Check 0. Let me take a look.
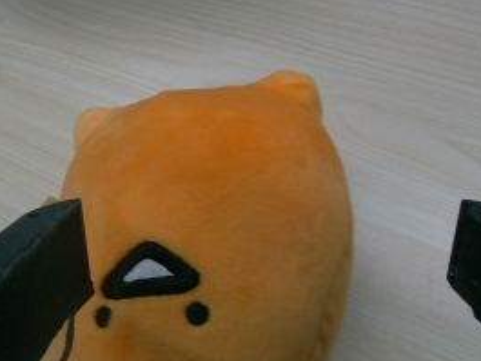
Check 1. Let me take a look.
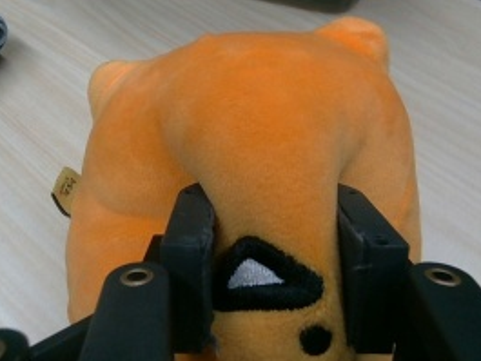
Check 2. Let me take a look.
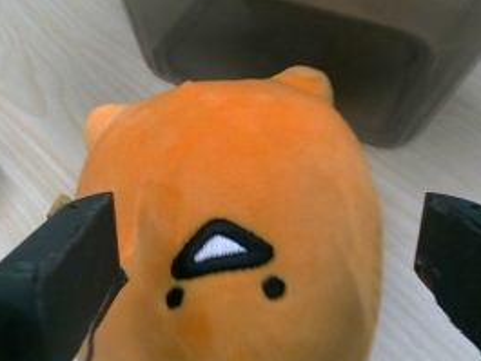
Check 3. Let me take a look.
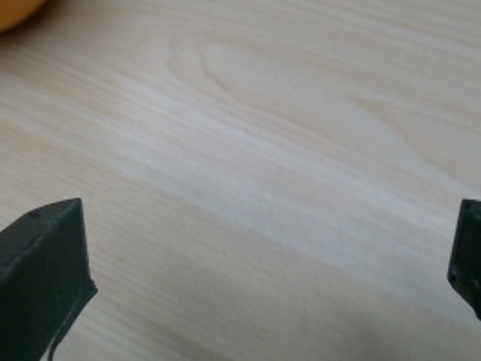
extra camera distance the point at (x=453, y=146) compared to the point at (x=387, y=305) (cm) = 3.0
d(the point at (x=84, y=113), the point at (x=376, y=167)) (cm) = 11.5
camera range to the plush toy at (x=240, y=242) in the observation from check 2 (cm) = 9.8
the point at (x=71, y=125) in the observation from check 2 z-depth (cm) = 25.8
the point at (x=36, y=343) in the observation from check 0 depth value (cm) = 6.8
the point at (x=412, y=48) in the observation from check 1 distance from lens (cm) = 31.1
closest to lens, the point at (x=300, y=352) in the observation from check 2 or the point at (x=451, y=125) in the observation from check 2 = point at (x=300, y=352) in the observation from check 2
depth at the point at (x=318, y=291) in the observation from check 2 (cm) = 11.7
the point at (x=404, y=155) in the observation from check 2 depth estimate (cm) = 24.6
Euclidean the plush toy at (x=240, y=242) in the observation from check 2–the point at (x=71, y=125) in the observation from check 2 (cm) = 20.2
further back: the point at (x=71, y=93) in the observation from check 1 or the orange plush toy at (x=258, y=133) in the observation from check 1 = point at (x=71, y=93) in the observation from check 1
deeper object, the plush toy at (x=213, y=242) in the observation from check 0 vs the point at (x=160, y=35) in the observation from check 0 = point at (x=160, y=35) in the observation from check 0
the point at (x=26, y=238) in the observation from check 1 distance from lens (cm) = 21.5
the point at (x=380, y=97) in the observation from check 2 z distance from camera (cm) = 21.2
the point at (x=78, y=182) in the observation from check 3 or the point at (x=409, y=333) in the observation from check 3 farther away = point at (x=78, y=182) in the observation from check 3
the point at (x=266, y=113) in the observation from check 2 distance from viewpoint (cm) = 12.0
